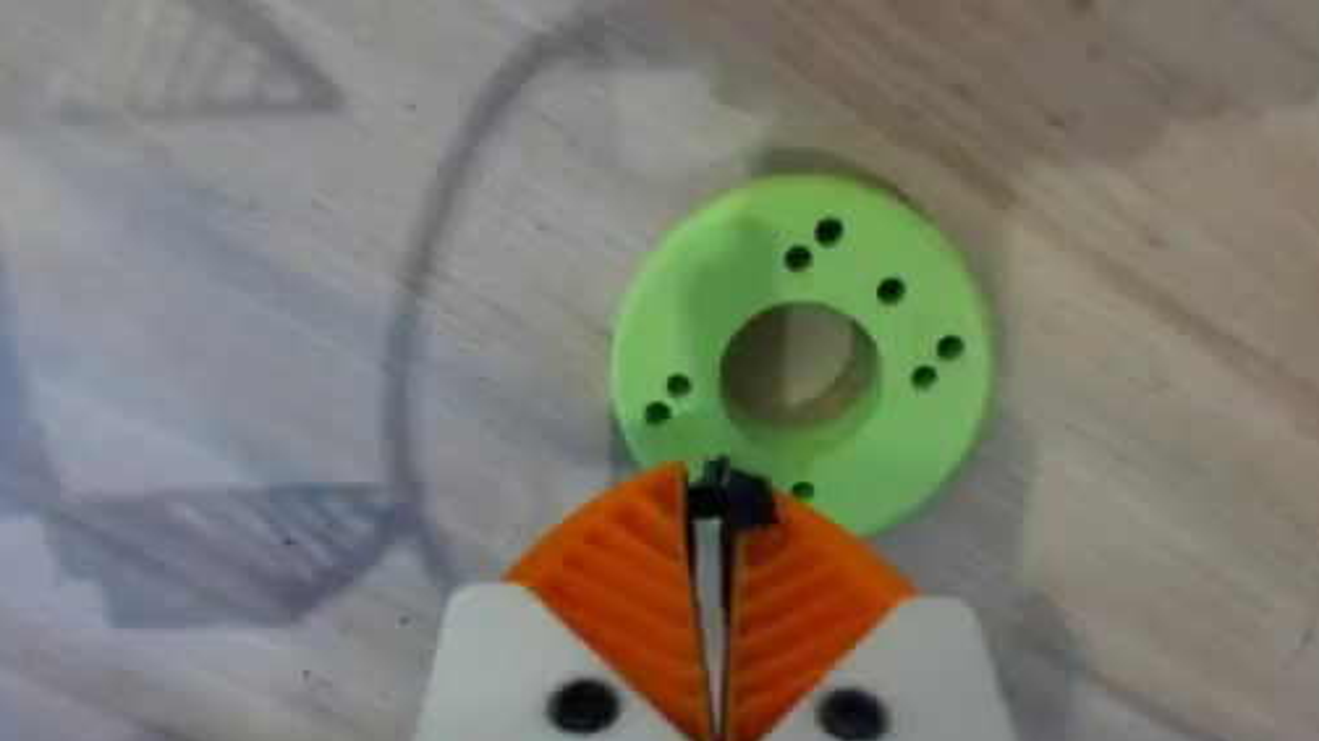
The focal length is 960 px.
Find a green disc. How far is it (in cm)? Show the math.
Position in the image: (802, 239)
Edge pixels: (630, 286), (987, 399)
Span in the image = sqrt((987 - 630)^2 + (399 - 286)^2) = 374 px
Actual span: about 8.6 cm
Depth = focal length * actual span / span in the image = 960 * 8.6 / 374 = 22.1 cm
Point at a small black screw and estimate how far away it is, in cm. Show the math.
Position in the image: (587, 697)
Edge pixels: (548, 706), (618, 706)
Span in the image = 618 - 548 = 70 px
Actual span: about 1.0 cm
Depth = focal length * actual span / span in the image = 960 * 1.0 / 70 = 13.7 cm
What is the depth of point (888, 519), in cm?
23.4
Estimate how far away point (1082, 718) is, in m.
0.278
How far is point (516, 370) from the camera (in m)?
0.243
